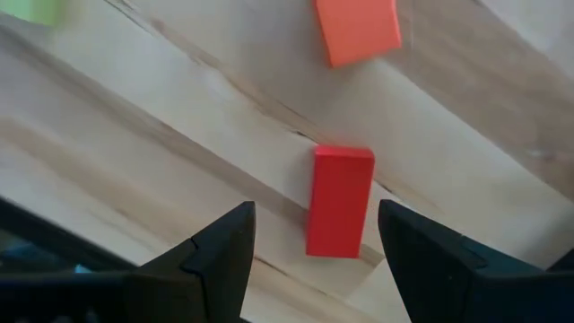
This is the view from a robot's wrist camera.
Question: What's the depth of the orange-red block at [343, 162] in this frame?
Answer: It's 14.5 centimeters away.

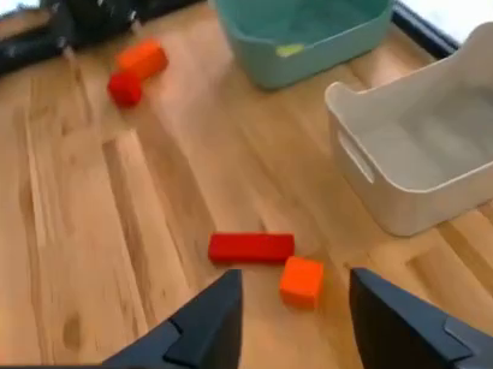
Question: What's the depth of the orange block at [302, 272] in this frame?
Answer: It's 31.2 centimeters away.

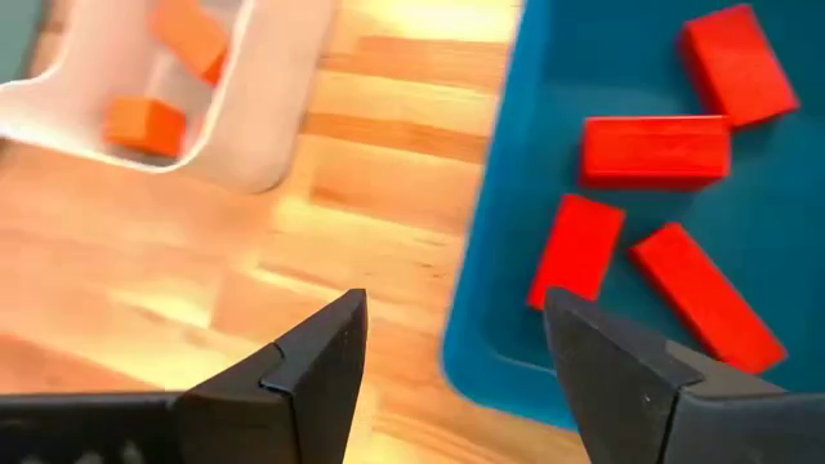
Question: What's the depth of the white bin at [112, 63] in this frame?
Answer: It's 27.0 centimeters away.

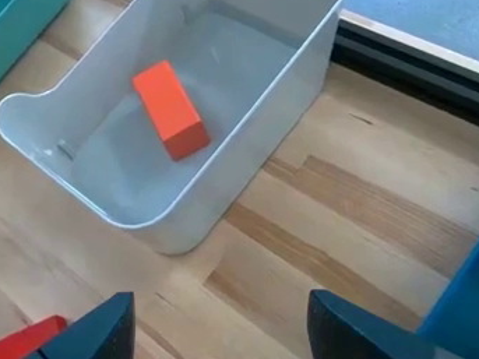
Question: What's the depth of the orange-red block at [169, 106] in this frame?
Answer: It's 30.7 centimeters away.

